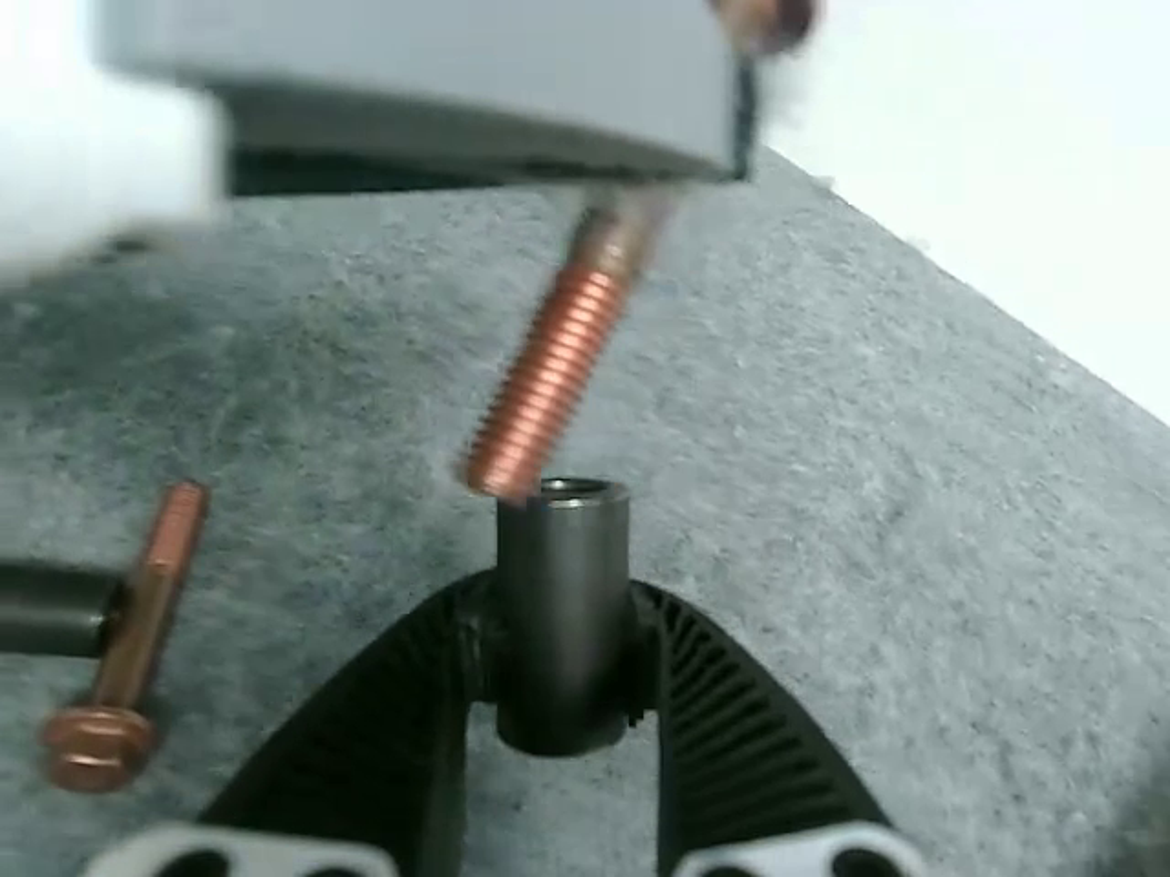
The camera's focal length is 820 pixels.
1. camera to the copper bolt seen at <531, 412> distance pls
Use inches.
~3.6 inches
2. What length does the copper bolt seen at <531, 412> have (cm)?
~3.8 centimeters
